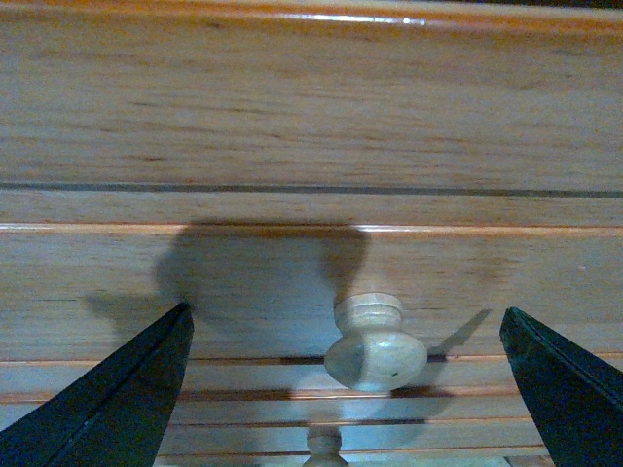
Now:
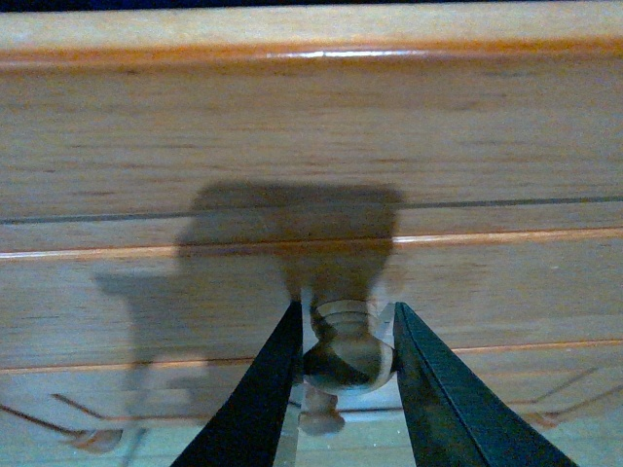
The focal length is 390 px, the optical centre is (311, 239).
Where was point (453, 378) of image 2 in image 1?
on the gripper
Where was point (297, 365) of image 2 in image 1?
on the gripper
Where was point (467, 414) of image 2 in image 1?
on the gripper
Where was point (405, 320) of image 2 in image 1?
on the gripper
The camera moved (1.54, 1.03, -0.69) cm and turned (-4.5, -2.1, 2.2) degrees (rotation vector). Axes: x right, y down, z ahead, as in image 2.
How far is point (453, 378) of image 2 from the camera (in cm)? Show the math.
In image 1: it moves with the camera, so can't triangulate
Depth ≈ 7.1 cm
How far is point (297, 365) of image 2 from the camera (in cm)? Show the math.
In image 1: it moves with the camera, so can't triangulate
Depth ≈ 7.7 cm
